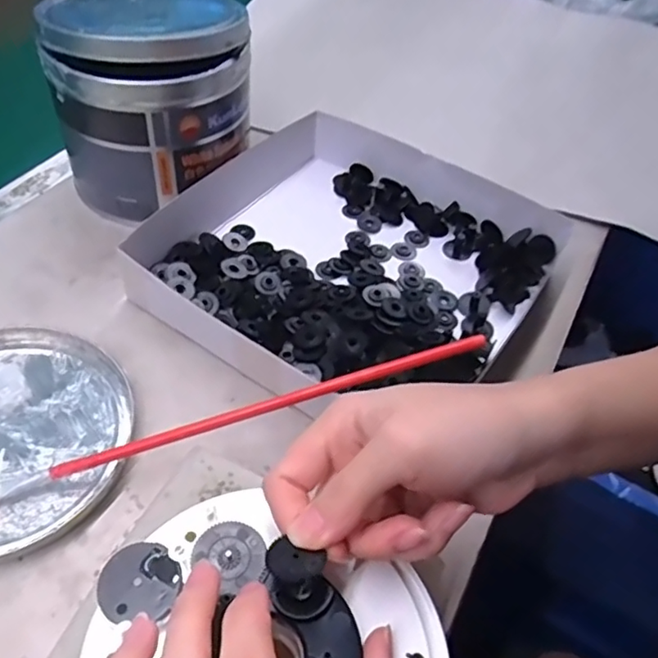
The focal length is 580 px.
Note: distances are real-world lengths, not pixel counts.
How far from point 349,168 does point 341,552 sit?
0.322 meters

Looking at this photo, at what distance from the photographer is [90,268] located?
1.200ft

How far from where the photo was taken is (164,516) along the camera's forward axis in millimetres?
234

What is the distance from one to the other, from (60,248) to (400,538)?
0.298 meters

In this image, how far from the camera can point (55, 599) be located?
236 millimetres

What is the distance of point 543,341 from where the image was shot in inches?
14.50

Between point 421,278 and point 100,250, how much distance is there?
21.4 centimetres

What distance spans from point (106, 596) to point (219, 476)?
6.9 centimetres

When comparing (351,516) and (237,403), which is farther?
(237,403)

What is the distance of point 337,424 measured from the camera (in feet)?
0.693

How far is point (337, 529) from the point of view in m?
0.189

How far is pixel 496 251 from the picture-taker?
39.5cm

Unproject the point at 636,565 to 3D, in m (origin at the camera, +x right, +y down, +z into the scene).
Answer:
(0.291, 0.225, 0.550)

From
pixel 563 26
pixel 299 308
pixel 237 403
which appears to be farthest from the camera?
pixel 563 26

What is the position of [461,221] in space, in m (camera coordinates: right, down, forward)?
(0.094, -0.076, 0.419)

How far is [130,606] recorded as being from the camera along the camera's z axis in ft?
0.633

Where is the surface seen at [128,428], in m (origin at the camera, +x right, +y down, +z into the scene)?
(-0.104, 0.052, 0.291)

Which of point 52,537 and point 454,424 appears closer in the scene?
point 454,424

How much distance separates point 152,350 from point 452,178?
0.777 ft

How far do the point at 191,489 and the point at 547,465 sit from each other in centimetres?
14.4

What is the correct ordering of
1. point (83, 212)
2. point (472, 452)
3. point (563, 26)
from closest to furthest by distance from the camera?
point (472, 452) < point (83, 212) < point (563, 26)

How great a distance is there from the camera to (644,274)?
29.41 inches

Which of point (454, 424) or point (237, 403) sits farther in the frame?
point (237, 403)
